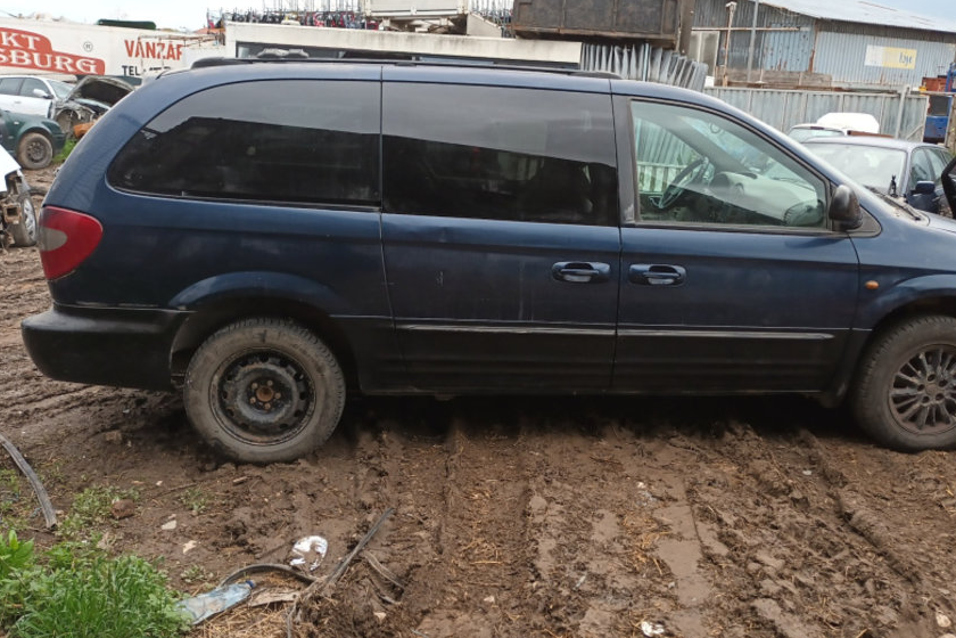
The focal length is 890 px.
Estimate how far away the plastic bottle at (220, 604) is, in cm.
310.2
